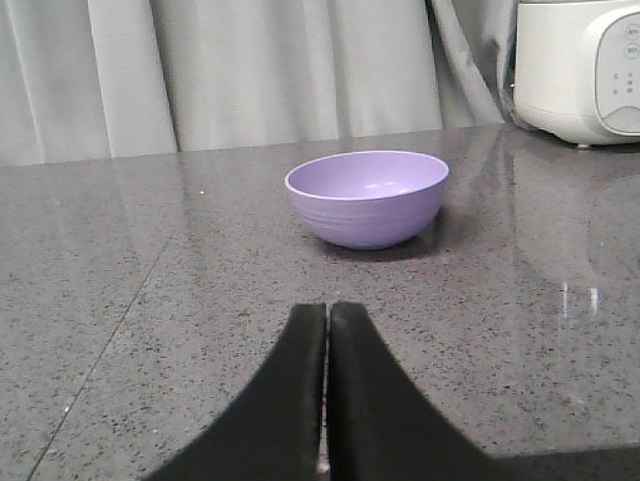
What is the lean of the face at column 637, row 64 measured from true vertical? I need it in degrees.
1°.
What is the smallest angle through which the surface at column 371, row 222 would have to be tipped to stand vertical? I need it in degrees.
23°.
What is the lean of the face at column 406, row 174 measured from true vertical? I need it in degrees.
13°.
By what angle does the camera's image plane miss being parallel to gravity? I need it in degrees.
22°.
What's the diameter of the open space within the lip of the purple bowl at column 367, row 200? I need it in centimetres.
12.5 centimetres.
